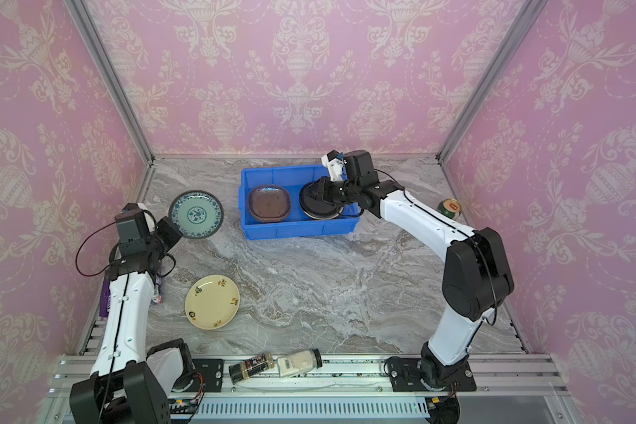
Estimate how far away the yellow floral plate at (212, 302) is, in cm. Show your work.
Actual size ≈ 15.4 cm
Opposite edges: (184, 302), (239, 302)
Size in pixels = 239 − 184 = 55 px
Focal length ≈ 310 px
Distance from the camera = focal length × actual size ÷ size in pixels = 310 × 15.4 ÷ 55 = 86.8 cm
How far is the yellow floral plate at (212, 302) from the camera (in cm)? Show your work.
Actual size ≈ 15.3 cm
Opposite edges: (212, 274), (212, 330)
Size in pixels = 330 − 274 = 56 px
Distance from the camera = focal length × actual size ÷ size in pixels = 310 × 15.3 ÷ 56 = 84.7 cm
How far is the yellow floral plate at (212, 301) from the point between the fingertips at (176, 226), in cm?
23.6
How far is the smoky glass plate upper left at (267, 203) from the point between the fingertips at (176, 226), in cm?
32.7
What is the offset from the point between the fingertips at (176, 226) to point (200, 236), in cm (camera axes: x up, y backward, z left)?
-2.7, -0.6, -6.5
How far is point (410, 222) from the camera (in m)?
0.59
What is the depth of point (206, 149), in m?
1.25
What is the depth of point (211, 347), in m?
0.80
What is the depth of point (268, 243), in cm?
99.6
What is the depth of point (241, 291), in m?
0.89
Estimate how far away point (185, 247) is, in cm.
98.4
